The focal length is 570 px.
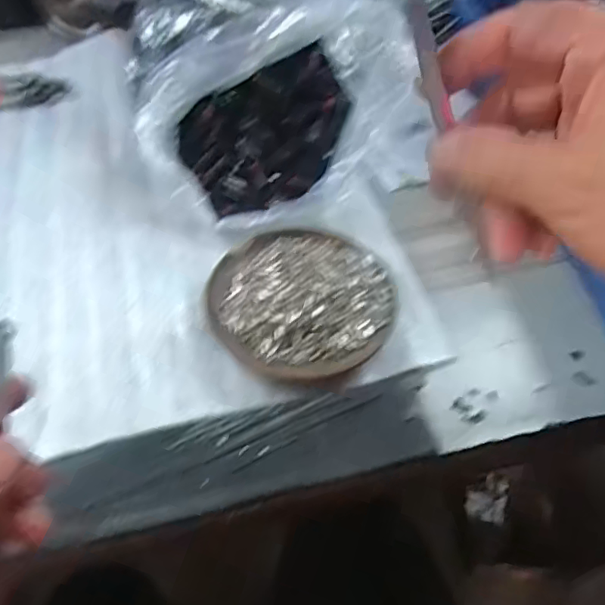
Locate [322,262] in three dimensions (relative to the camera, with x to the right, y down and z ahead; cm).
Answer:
(1.2, -2.5, 35.2)

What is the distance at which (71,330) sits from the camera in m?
0.356

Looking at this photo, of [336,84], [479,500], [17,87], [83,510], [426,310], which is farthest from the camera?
[479,500]

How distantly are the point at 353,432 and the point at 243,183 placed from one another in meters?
0.202

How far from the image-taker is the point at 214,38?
0.401 metres

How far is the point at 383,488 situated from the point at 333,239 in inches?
7.91

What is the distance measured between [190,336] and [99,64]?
12.68 inches

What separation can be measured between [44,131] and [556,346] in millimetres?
434

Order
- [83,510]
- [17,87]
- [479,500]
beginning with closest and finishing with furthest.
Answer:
[83,510] → [17,87] → [479,500]

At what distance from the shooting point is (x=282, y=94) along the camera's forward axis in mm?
438

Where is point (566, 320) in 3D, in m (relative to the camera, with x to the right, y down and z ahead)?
(0.167, 0.011, 0.360)

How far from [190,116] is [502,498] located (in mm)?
785

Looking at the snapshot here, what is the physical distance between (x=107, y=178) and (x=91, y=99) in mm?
113

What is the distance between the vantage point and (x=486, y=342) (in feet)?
1.161

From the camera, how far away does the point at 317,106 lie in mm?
438

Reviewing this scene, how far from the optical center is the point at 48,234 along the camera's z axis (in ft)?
1.322

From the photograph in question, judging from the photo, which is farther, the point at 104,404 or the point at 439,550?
the point at 439,550

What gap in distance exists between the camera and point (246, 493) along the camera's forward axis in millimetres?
291

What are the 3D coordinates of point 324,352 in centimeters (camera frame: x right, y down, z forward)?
(1.3, 2.9, 33.3)

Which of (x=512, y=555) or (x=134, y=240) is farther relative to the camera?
(x=512, y=555)

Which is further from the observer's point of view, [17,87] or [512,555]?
[512,555]

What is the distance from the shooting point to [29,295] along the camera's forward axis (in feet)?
1.216

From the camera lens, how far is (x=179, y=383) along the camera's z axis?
1.094 ft
